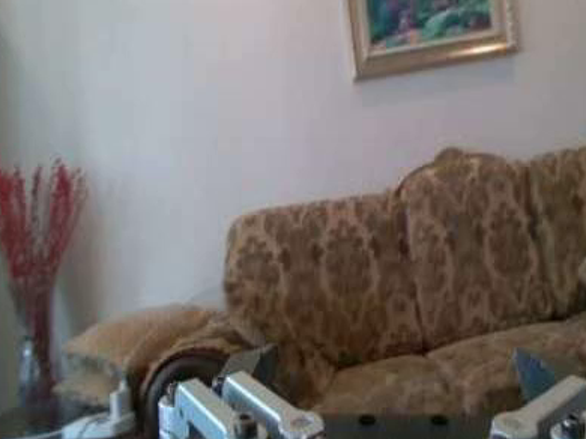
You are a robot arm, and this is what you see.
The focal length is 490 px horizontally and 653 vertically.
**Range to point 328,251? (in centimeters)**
Around 190.7 cm.

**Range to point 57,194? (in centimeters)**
Around 222.8 cm.

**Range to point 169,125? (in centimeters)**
Around 226.9 cm.

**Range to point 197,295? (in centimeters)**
Around 221.3 cm.

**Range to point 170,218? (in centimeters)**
Around 224.6 cm.

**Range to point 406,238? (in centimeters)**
Around 191.0 cm.

